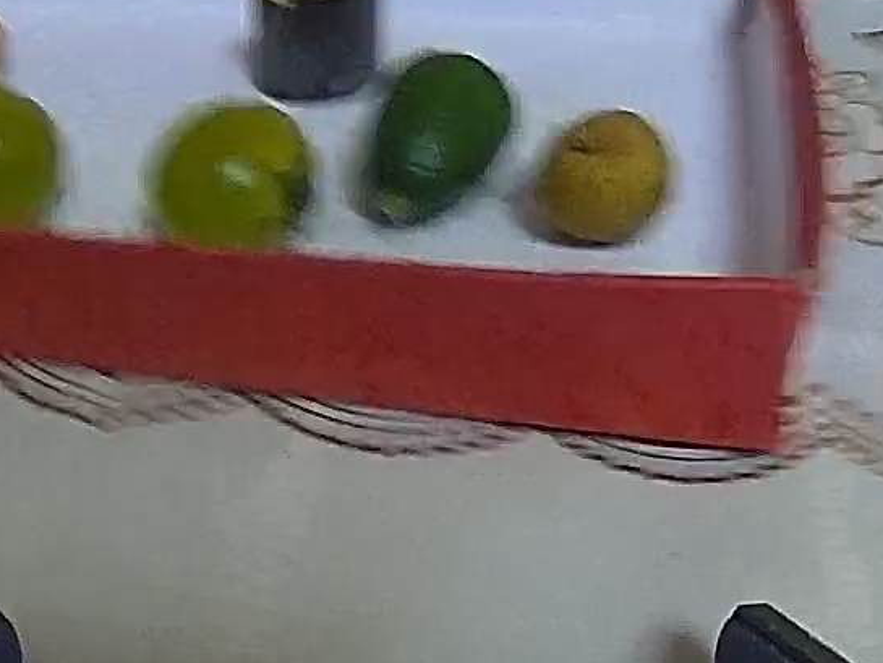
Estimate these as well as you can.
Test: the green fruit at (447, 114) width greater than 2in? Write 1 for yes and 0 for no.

0

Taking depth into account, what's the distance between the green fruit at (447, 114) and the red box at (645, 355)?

The distance separating the green fruit at (447, 114) and the red box at (645, 355) is roughly 3.3in.

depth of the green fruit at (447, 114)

The camera is separated from the green fruit at (447, 114) by 10.0in.

